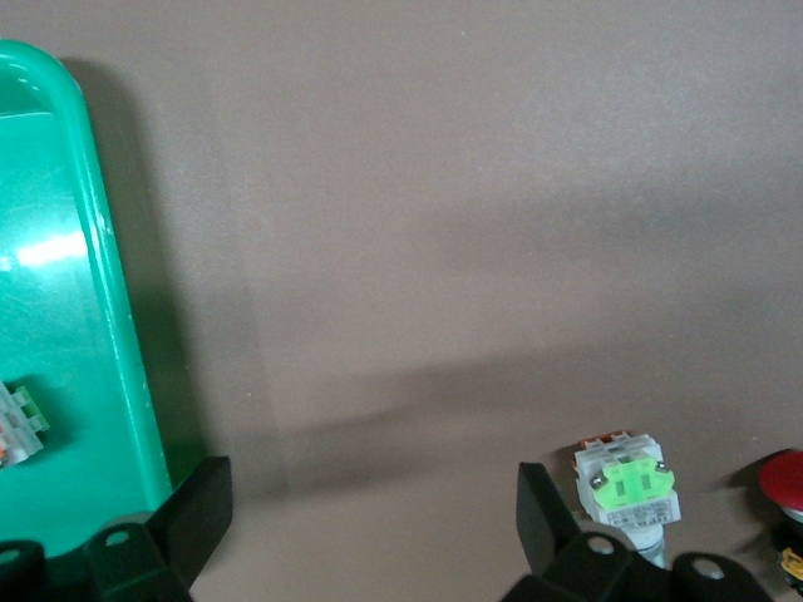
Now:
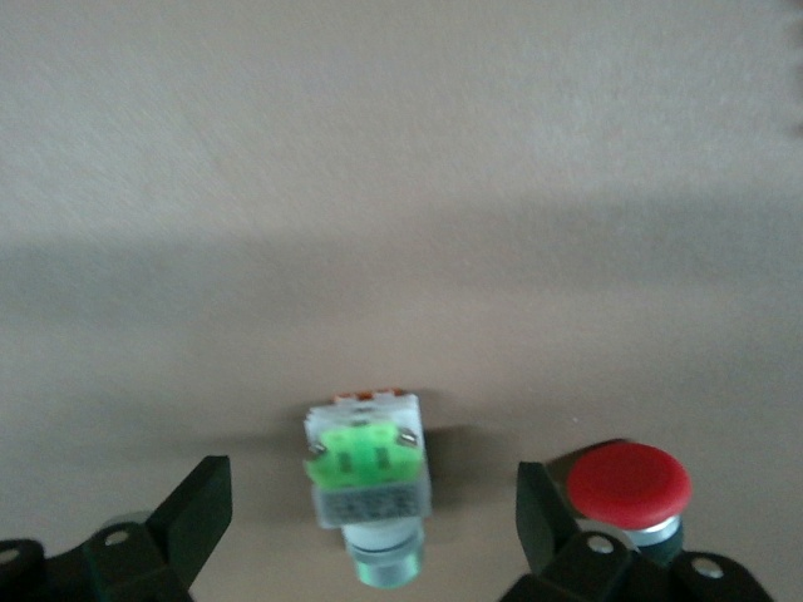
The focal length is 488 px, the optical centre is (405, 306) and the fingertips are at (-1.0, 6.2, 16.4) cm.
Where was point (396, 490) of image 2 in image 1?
[657, 504]
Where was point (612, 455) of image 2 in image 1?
[788, 461]
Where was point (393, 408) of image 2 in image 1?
[639, 446]
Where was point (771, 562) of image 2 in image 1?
out of view
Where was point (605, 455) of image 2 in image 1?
[785, 462]
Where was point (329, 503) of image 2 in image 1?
[610, 518]
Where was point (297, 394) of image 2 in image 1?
[553, 444]
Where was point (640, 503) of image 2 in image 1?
out of view
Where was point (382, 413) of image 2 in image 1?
[634, 450]
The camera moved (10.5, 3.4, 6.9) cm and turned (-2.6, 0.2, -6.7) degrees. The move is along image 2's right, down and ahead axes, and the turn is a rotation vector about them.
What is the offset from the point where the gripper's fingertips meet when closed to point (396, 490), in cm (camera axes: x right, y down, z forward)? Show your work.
Match in image 1: (657, 504)
Lens distortion: small
Corrected for the turn = (657, 504) rotated by (2.6, -0.2, 6.7) degrees = (627, 506)
Parallax in x = 627 - 396 = 231 px
Pixels from centre = 627 - 405 = 222 px
Depth = (focal length * move right - pixels from centre * move ahead) / parallax = (488 * 10.5 - 222 * 6.9) / 231 = (5124 - 1531.8) / 231 = 3592.2 / 231 = 15.6 cm
Right of the camera = (x - centre x) * depth / focal length = (396 - 405) * 15.6 / 488 = -0.3 cm
Down from the camera = (y - centre y) * depth / focal length = (490 - 306) * 15.6 / 488 = 5.9 cm
From the fingertips = (right, down, depth) - fingertips = (-0.3, 5.9, 15.6) - (-1.0, 6.2, 16.4) = (0.7, -0.3, -0.8) cm
Between the fingers? yes
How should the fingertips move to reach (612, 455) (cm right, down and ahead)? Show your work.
Match in image 1: (788, 461)
Lens distortion: small
Corrected for the turn = (788, 461) rotated by (2.6, -0.2, 6.7) degrees = (760, 479)
Parallax in x = 760 - 612 = 148 px
Pixels from centre = 760 - 405 = 355 px
Depth = (focal length * move right - pixels from centre * move ahead) / parallax = (488 * 10.5 - 355 * 6.9) / 148 = (5124 - 2449.5) / 148 = 2674.5 / 148 = 18.1 cm
Right of the camera = (x - centre x) * depth / focal length = (612 - 405) * 18.1 / 488 = 7.7 cm
Down from the camera = (y - centre y) * depth / focal length = (455 - 306) * 18.1 / 488 = 5.5 cm
From the fingertips = (right, down, depth) - fingertips = (7.7, 5.5, 18.1) - (-1.0, 6.2, 16.4) = (8.7, -0.7, 1.7) cm
Between the fingers? no
